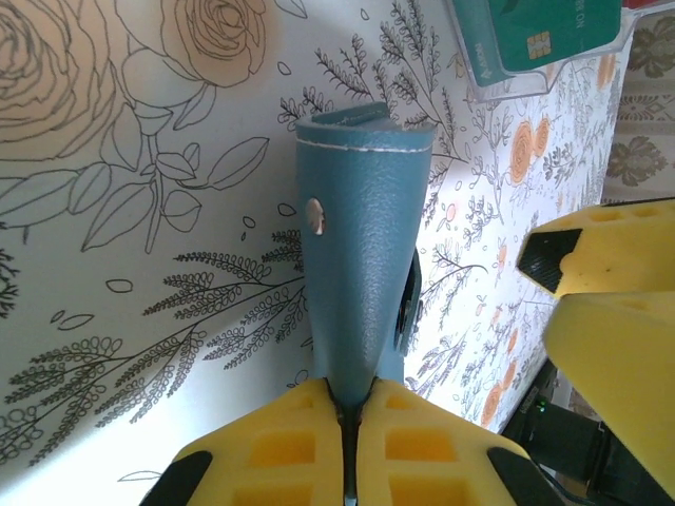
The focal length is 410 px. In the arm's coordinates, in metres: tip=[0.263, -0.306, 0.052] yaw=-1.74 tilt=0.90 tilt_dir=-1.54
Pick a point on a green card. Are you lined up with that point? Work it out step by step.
Green card: at (533, 32)
Where the gripper would land if it went straight down: (246, 352)
Offset right in the image ≈ 0.126 m
Offset up in the image ≈ 0.096 m
Image right, in the arm's axes = (cos(yaw), sin(yaw)) = (cos(-1.74), sin(-1.74)) = (-0.168, -0.986)
Image up, in the arm's axes = (-sin(yaw), cos(yaw)) = (0.986, -0.168)
Move = offset right · image right + offset up · image up = 0.126 · (-0.168, -0.986) + 0.096 · (0.986, -0.168) = (0.073, -0.140) m
New position = tip + move = (0.263, -0.306) + (0.073, -0.140) = (0.336, -0.446) m
Distance to move = √(0.073² + (-0.140)²) = 0.158 m
Lined up (within 0.02 m)? 0.158 ≥ 0.02, so no
